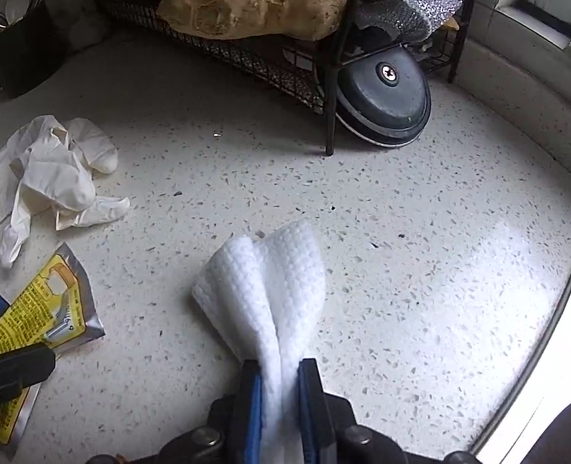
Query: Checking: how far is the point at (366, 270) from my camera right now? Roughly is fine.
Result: Roughly 14 cm
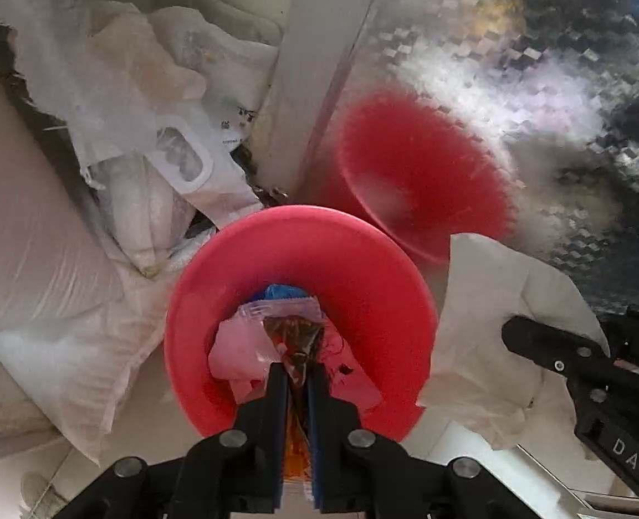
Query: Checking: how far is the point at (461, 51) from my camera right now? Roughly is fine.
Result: Roughly 13 cm
